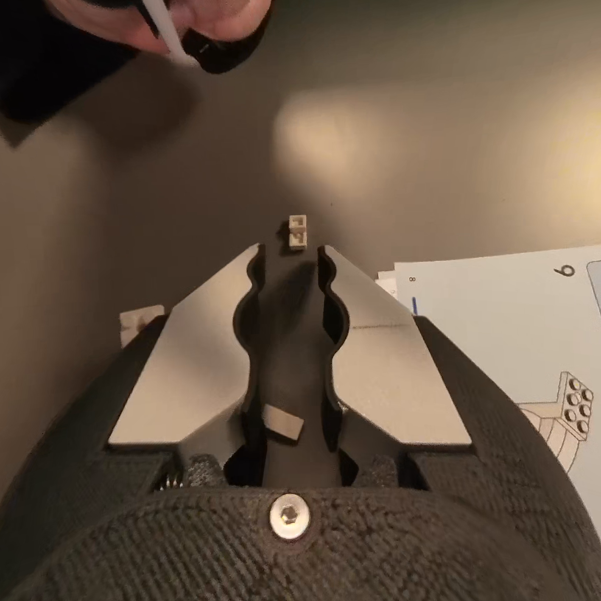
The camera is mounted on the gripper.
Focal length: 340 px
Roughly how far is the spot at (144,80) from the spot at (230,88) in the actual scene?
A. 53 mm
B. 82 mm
A
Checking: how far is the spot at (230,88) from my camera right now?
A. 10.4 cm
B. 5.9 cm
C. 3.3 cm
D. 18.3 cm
D
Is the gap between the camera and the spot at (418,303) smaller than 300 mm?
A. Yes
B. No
A
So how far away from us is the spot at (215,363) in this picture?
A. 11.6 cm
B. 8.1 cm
B
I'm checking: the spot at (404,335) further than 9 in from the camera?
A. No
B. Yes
A
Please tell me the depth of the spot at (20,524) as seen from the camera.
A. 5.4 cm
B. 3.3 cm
A
